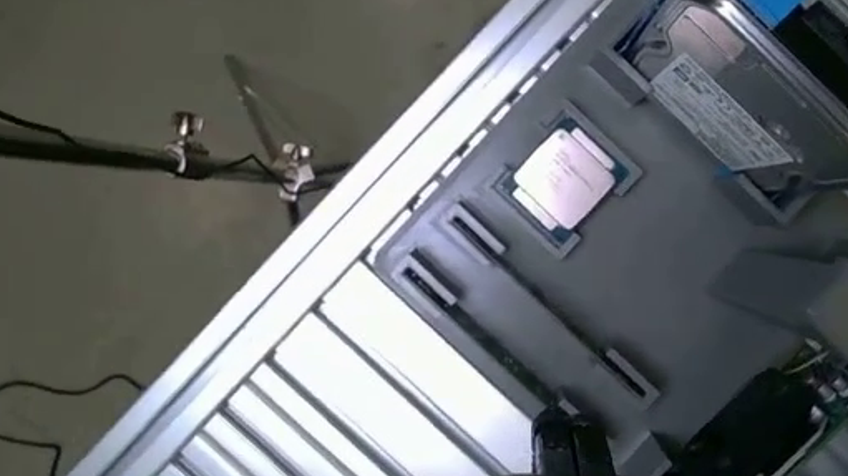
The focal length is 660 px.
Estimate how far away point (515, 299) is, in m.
0.35
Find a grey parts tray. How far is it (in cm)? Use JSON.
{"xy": [596, 314], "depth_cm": 35.4}
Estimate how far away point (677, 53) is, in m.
0.26
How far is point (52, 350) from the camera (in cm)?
122.6
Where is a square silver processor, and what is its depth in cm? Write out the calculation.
Pixel: (566, 176)
Edge pixels: (533, 212), (596, 145)
Span in pixels = √((596 − 533)² + (212 − 145)²) = 92 px
Actual span ≈ 4.8 cm
Depth = focal length × actual span ÷ span in pixels = 660 × 4.8 ÷ 92 = 34.4 cm
